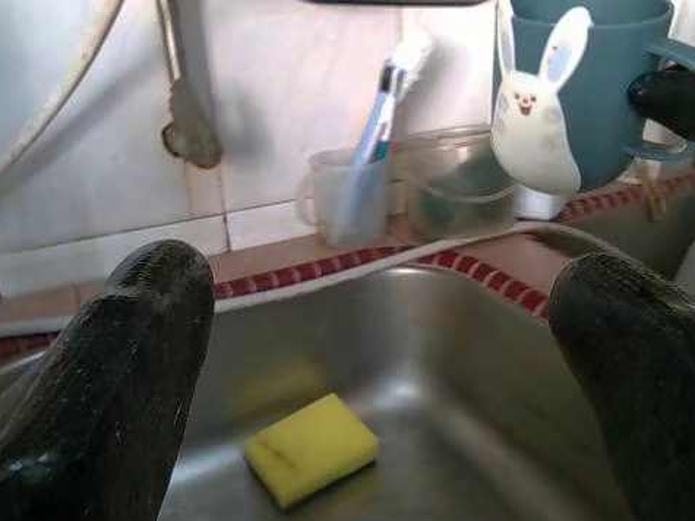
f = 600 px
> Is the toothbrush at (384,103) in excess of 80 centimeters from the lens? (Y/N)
N
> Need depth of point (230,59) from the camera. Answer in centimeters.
About 48.7 centimeters.
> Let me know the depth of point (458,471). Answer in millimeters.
It's about 499 millimeters away.
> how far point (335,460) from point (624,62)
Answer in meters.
Just about 0.361 meters.
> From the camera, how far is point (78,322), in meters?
Point (78,322) sits about 0.072 meters away.
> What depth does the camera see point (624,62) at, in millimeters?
Close to 281 millimeters.
